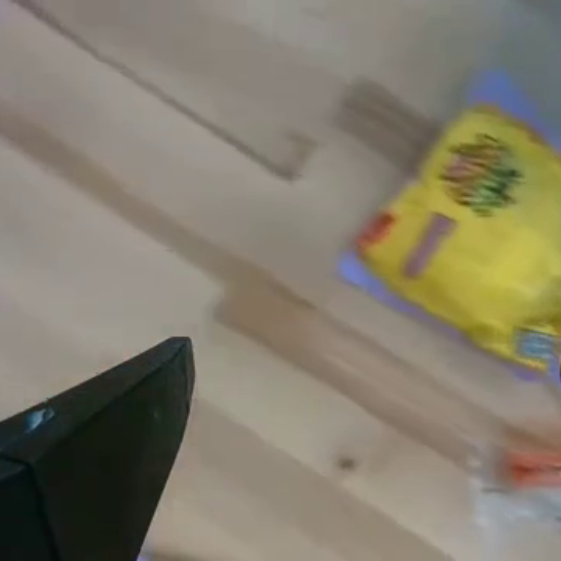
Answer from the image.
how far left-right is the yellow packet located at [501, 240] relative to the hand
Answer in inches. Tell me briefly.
Maybe 1.5 inches right.

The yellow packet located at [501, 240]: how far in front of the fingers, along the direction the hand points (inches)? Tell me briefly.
Approximately 2.4 inches.

